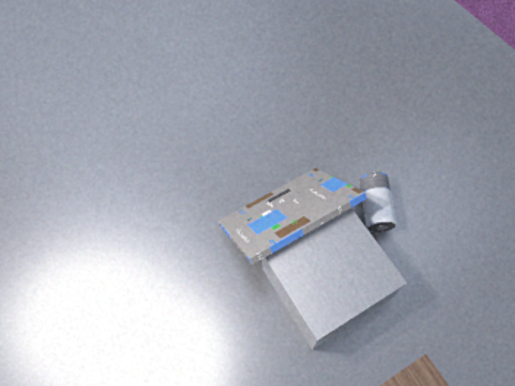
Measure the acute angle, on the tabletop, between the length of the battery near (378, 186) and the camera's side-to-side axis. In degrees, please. 88°
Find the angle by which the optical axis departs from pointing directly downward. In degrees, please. 27°
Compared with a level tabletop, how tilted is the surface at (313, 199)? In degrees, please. 41°
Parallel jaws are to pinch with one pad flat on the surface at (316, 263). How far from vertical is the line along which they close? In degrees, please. 0°
